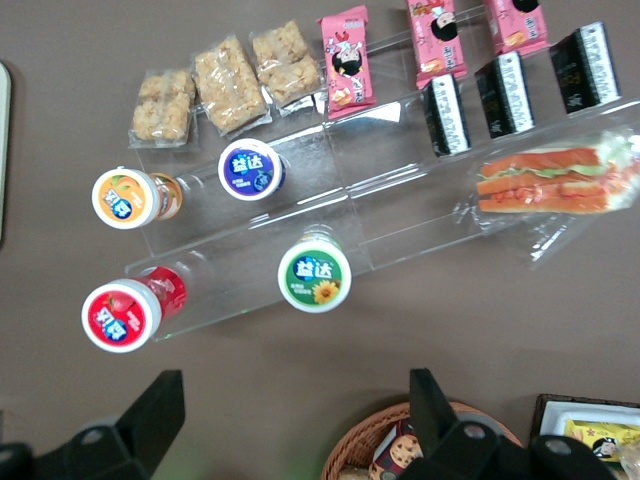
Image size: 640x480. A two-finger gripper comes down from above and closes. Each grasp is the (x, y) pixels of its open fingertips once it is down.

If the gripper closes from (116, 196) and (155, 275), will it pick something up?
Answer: No

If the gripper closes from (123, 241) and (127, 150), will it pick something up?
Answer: Yes

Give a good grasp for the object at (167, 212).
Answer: [[136, 158], [140, 236]]

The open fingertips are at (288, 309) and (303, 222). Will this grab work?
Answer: Yes

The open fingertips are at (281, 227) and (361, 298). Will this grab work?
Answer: Yes

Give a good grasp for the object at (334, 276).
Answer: [[269, 263], [361, 276]]

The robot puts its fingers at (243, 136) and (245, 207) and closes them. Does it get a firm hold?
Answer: Yes

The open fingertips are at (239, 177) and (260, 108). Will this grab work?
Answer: No

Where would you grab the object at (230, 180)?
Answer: [[243, 209], [267, 135]]

